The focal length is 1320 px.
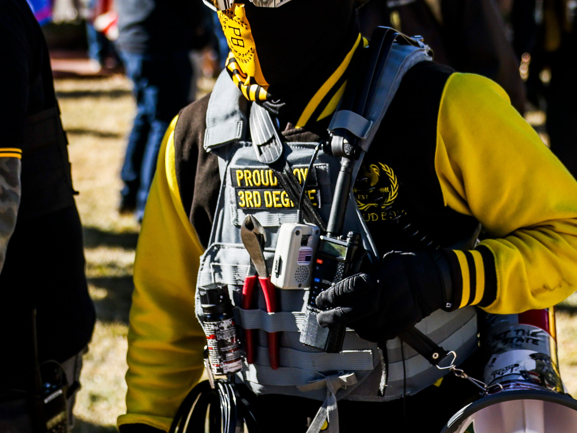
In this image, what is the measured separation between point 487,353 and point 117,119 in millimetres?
10134

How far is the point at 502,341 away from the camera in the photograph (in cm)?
245

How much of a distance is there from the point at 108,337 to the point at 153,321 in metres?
4.28

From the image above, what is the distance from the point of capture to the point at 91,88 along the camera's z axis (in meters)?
14.0

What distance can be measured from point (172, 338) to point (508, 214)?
0.77 m

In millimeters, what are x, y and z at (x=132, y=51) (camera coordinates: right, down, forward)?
(-948, -1014, 8229)

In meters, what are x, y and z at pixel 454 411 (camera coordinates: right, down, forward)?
(0.32, 0.37, 2.49)

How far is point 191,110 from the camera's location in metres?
2.71

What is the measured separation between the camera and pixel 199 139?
265 cm

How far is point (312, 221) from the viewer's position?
240 cm

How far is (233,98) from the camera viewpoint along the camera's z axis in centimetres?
257

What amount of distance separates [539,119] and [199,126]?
9.76 meters

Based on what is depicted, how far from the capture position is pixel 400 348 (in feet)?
8.00

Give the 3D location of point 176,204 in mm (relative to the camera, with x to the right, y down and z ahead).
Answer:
(-224, -23, 2701)

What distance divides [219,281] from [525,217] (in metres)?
0.59

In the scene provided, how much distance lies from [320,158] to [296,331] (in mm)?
326

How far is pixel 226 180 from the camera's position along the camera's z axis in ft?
8.23

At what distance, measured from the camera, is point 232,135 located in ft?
8.20
